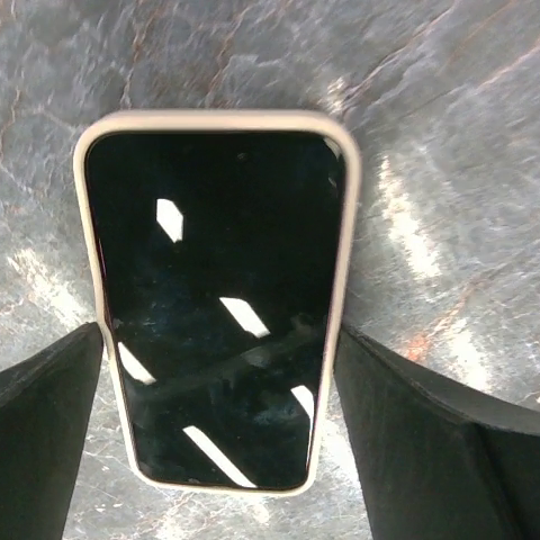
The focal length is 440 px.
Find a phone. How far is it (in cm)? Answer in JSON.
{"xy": [219, 213], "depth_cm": 11.9}
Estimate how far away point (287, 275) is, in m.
0.127
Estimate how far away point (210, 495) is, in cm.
20.5
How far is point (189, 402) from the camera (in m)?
0.155
